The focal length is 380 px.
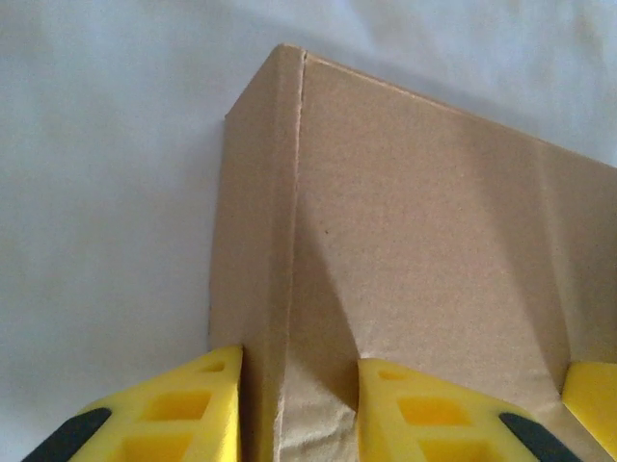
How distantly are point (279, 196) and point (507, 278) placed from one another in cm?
8.3

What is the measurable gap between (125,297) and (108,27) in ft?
0.258

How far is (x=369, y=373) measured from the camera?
0.258 feet

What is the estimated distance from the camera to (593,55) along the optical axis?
233mm

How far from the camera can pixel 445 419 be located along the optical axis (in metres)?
0.071

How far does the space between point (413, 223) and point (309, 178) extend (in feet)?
0.110

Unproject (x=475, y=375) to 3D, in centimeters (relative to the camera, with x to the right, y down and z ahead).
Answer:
(5.2, 4.3, 11.4)

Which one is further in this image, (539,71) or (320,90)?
(539,71)

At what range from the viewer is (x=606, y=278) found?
0.148m

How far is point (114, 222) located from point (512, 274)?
0.406 ft

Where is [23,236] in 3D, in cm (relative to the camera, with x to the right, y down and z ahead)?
(-7.3, 0.1, 9.8)

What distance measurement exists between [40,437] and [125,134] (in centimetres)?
8.5

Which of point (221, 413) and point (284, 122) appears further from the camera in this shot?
point (284, 122)

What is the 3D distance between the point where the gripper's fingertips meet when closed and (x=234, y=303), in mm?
25

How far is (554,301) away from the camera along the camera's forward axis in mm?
132

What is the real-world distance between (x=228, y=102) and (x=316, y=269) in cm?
6.9

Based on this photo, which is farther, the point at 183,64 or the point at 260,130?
the point at 183,64

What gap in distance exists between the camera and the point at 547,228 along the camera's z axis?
0.131 meters

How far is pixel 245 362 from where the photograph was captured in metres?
0.087

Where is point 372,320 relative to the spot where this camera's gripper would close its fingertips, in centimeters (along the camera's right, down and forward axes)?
(1.7, -1.3, 0.2)

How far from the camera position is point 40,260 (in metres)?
0.100

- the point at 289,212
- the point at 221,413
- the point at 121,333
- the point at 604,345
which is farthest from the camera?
the point at 604,345

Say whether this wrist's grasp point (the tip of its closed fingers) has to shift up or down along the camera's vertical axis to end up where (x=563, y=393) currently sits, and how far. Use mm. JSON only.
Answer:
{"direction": "down", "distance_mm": 21}

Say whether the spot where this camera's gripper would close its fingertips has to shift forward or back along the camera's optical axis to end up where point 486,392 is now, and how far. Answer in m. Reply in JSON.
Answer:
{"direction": "forward", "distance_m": 0.022}

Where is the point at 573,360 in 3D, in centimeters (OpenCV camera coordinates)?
(9.8, 4.6, 13.5)

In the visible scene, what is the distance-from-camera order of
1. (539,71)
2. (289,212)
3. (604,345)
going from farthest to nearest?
(539,71) → (604,345) → (289,212)

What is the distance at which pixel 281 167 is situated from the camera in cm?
8.4
